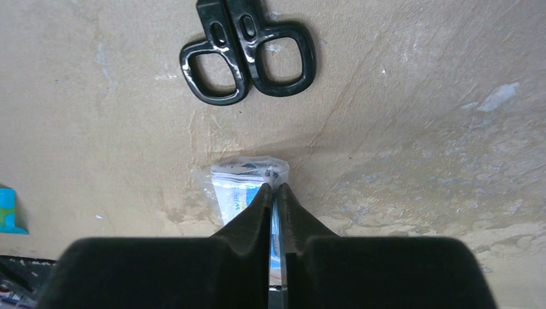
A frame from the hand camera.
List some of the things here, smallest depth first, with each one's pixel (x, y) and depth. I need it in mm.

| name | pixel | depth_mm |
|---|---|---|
| black-handled scissors | [235, 30] | 117 |
| turquoise plastic packet | [235, 181] | 163 |
| turquoise plastic packet | [7, 196] | 242 |

